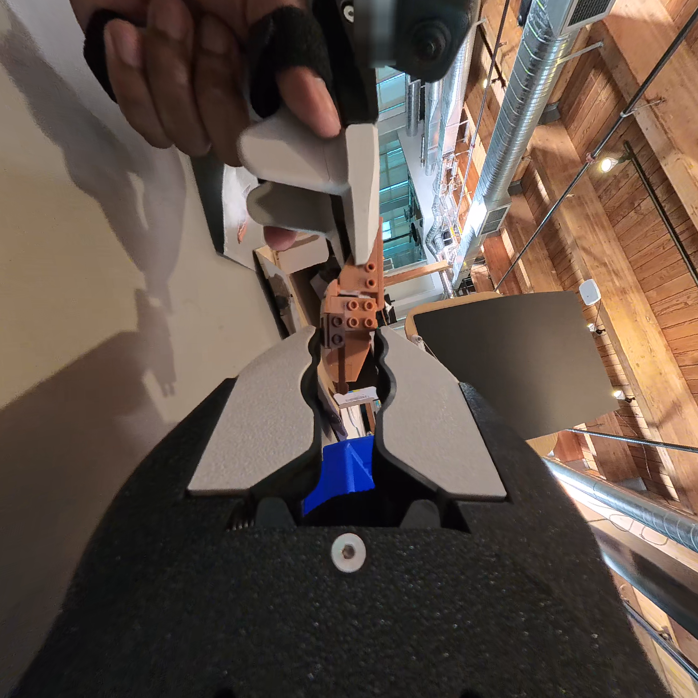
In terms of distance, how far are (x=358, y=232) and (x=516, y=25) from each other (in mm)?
5473

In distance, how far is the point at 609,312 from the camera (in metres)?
2.981

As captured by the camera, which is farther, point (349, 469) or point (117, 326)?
point (349, 469)

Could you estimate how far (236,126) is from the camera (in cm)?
13.9

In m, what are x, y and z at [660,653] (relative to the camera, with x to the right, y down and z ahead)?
(4.258, 4.164, 4.010)

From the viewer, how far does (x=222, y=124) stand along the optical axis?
0.138m

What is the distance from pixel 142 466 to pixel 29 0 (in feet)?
0.722

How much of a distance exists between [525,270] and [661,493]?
3.205 m

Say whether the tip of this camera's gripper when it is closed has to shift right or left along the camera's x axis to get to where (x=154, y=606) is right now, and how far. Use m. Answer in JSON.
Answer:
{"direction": "left", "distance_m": 0.028}

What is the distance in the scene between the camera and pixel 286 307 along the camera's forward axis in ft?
1.018

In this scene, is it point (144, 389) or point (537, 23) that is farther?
point (537, 23)

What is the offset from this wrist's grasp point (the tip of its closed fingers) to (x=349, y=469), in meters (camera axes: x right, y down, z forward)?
(0.001, 0.115, 0.115)

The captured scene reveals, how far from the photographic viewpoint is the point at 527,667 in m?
0.039

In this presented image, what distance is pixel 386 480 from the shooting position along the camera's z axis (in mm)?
73

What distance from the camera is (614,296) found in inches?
117.95

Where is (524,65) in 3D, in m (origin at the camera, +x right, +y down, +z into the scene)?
(1.493, -2.407, 2.487)

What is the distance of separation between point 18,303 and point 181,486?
96mm

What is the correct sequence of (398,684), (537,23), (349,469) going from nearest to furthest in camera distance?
(398,684) → (349,469) → (537,23)

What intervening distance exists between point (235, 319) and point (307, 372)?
0.162 metres

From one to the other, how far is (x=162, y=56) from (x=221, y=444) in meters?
0.157

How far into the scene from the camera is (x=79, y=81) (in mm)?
148

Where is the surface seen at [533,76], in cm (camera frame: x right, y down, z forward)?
(156.4, -231.0, 248.3)

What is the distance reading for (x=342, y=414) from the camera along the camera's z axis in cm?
48.0

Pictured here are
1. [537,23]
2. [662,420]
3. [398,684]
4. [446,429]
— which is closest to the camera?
[398,684]

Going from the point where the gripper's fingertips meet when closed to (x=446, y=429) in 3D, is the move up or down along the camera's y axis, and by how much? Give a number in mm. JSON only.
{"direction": "down", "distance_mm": 30}

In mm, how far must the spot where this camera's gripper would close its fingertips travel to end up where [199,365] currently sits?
100

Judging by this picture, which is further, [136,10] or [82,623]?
[136,10]
